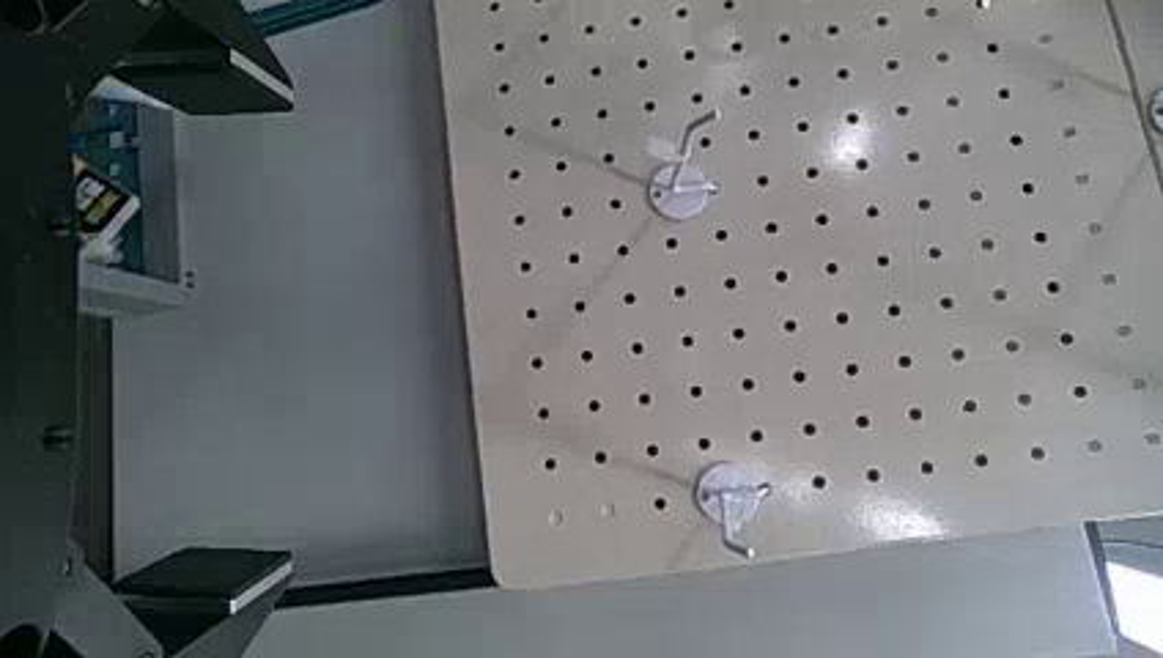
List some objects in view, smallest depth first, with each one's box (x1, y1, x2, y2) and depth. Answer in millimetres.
white metal hook: [697, 463, 774, 559], 320 mm
beige pegboard: [436, 0, 1163, 587], 332 mm
white metal hook: [647, 107, 721, 219], 345 mm

